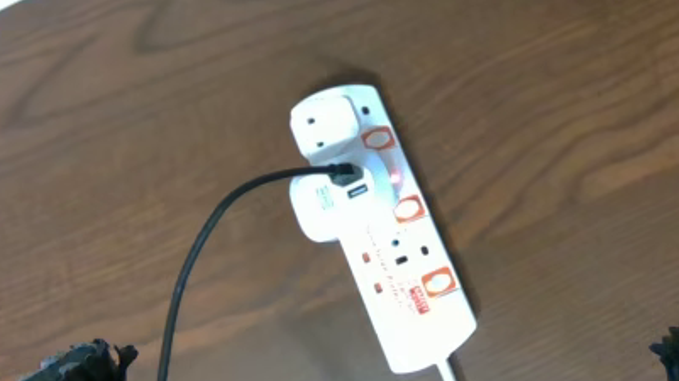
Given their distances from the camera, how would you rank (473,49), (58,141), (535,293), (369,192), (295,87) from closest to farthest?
(369,192), (535,293), (473,49), (295,87), (58,141)

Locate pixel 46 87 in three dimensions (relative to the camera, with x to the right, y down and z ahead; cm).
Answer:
(-25.6, -9.1, 49.4)

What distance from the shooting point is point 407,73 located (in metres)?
0.42

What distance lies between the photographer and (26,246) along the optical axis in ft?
1.57

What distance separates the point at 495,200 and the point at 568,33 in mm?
139

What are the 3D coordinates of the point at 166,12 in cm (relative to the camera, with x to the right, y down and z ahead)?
(-14.8, -15.3, 47.7)

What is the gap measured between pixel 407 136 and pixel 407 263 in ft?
0.33

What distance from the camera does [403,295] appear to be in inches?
14.78

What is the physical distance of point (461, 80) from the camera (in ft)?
1.36

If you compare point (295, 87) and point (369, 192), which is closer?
point (369, 192)

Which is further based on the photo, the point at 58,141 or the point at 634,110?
the point at 58,141

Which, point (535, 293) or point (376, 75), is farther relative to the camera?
point (376, 75)

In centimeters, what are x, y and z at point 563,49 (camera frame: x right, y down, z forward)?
(16.9, -10.6, 39.9)

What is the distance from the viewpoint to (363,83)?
1.408 ft

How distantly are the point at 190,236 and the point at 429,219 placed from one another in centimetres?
19.1

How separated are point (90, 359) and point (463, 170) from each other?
342 mm

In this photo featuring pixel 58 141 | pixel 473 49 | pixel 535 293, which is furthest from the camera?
pixel 58 141

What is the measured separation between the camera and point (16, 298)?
47.3 centimetres

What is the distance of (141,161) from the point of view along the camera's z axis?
1.522 feet

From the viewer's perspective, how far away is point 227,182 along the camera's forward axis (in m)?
0.44

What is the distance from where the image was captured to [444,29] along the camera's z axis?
42.1 cm

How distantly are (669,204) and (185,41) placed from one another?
0.40 m

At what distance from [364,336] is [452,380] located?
0.07m
